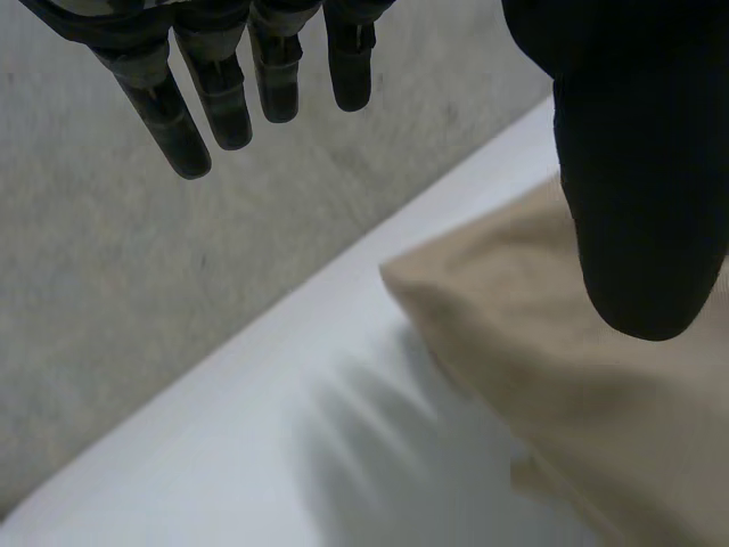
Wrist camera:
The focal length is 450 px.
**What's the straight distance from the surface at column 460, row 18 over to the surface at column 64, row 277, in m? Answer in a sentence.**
The distance separating the surface at column 460, row 18 and the surface at column 64, row 277 is roughly 0.644 meters.

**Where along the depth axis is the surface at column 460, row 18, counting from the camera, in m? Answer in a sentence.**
Looking through the camera, the surface at column 460, row 18 is about 0.666 meters away.

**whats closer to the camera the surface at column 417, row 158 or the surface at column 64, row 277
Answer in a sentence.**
For the surface at column 417, row 158 versus the surface at column 64, row 277, closer to the camera is the surface at column 64, row 277.

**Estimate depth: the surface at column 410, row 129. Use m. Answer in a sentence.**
The photo places the surface at column 410, row 129 at a depth of 0.655 meters.

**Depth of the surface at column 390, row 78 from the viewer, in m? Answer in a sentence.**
In camera coordinates, the surface at column 390, row 78 has a depth of 0.634 meters.

